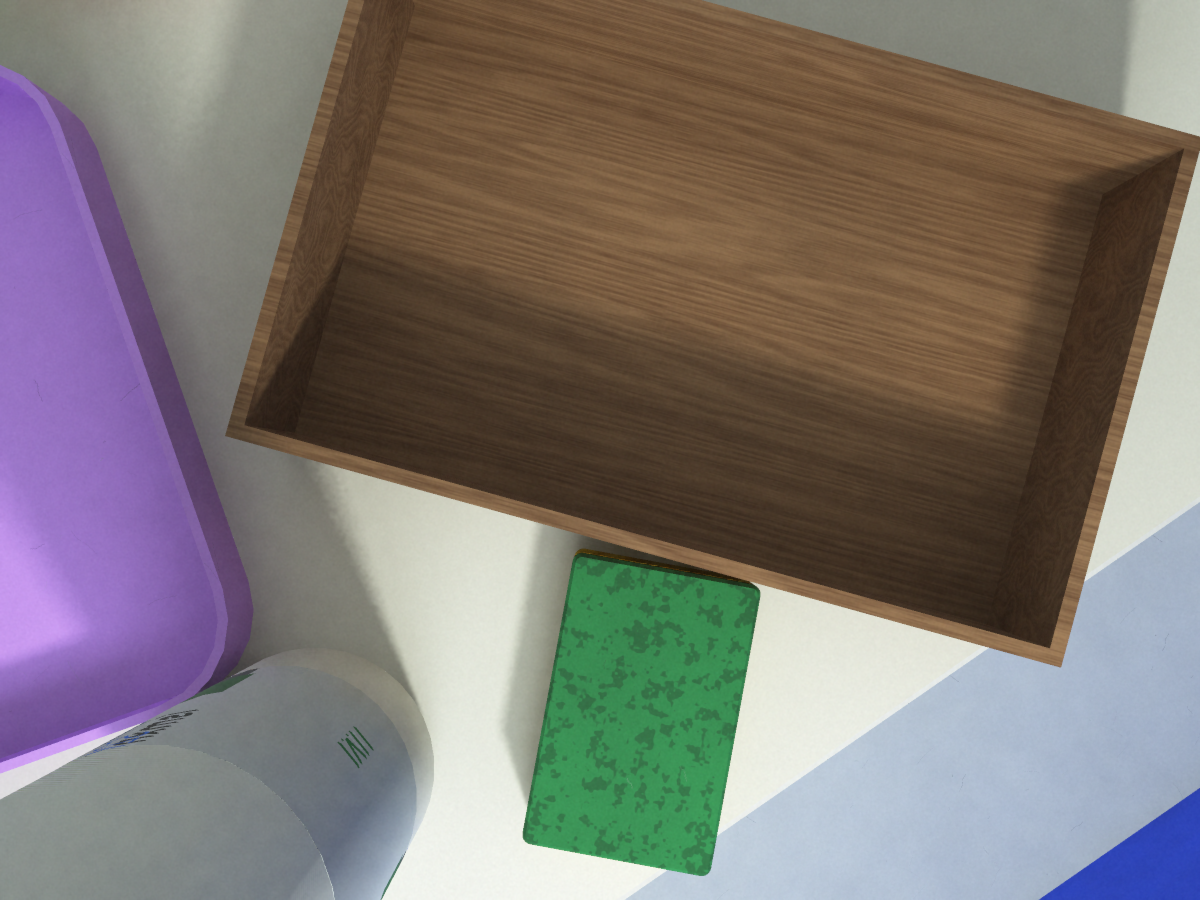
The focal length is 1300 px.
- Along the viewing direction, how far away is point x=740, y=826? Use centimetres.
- 101.7 centimeters
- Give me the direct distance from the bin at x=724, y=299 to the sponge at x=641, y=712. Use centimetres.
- 13.0 centimeters
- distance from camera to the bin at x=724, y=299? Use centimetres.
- 41.1 centimeters
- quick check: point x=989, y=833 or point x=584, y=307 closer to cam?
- point x=584, y=307
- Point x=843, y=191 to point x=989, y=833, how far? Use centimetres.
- 75.0 centimeters
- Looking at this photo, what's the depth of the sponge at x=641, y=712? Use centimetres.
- 38.1 centimeters
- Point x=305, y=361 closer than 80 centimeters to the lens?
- yes
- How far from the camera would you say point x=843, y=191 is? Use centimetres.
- 41.1 centimeters
